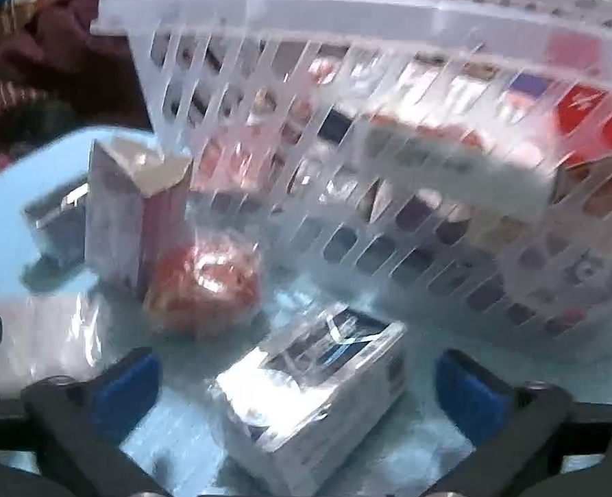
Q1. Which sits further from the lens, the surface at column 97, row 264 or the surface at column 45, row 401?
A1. The surface at column 97, row 264.

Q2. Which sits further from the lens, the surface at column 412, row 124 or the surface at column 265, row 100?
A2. The surface at column 265, row 100.

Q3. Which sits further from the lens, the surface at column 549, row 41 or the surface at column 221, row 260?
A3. The surface at column 221, row 260.

